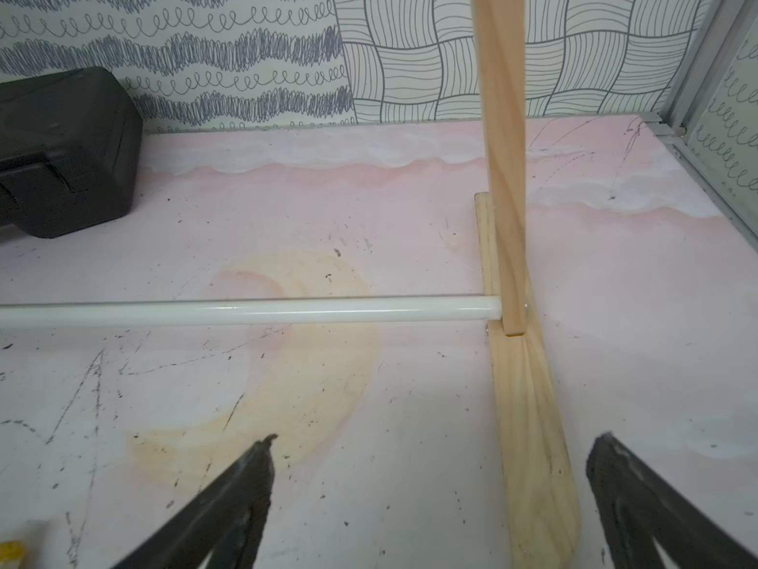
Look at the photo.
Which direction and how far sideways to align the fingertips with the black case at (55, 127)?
Estimate: 29.0 centimetres left.
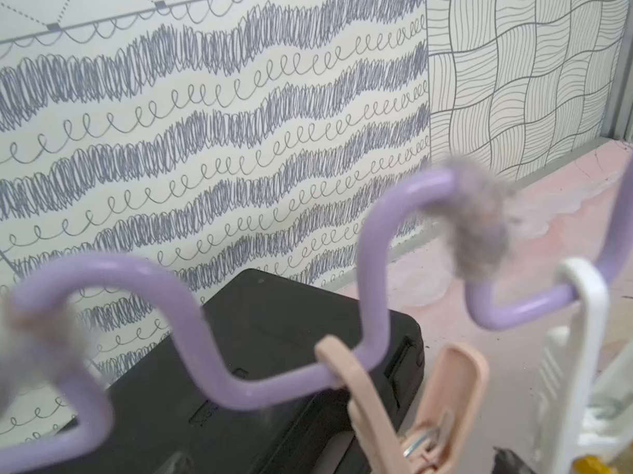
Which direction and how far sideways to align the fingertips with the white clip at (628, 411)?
Estimate: 7.3 centimetres right.
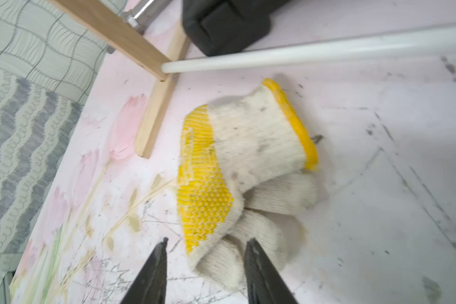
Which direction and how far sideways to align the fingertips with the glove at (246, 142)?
Estimate: 3.2 centimetres right.
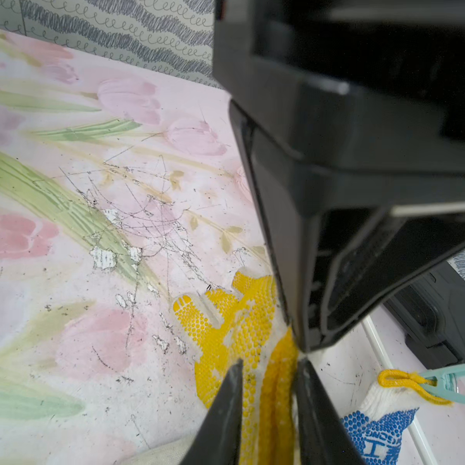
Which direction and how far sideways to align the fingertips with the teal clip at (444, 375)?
Estimate: 15.3 centimetres right.
